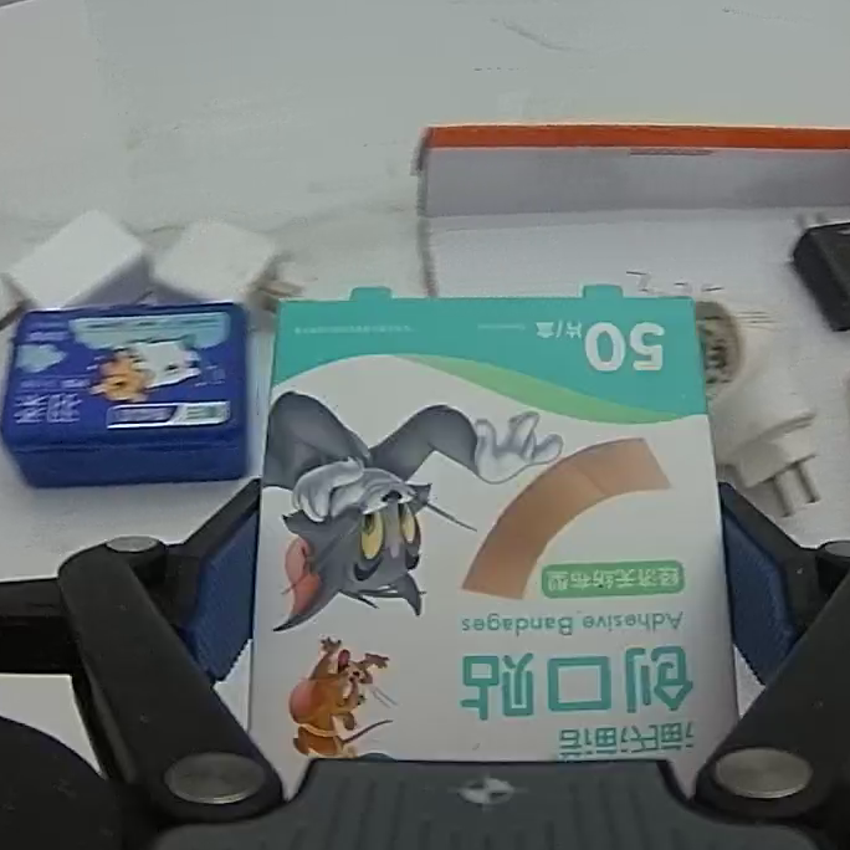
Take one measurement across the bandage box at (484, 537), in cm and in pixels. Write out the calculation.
Actual size ≈ 6.6 cm
Edges: (258, 539), (718, 535)
Size in pixels = √((718 − 258)² + (539 − 535)²) = 460 px
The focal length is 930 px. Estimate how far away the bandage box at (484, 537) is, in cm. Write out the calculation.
Distance from the camera = focal length × actual size ÷ size in pixels = 930 × 6.6 ÷ 460 = 13.3 cm
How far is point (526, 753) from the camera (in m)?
0.112
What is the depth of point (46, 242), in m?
0.342
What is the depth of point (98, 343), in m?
0.306
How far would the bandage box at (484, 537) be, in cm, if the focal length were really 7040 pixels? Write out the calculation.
Distance from the camera = focal length × actual size ÷ size in pixels = 7040 × 6.6 ÷ 460 = 101.0 cm
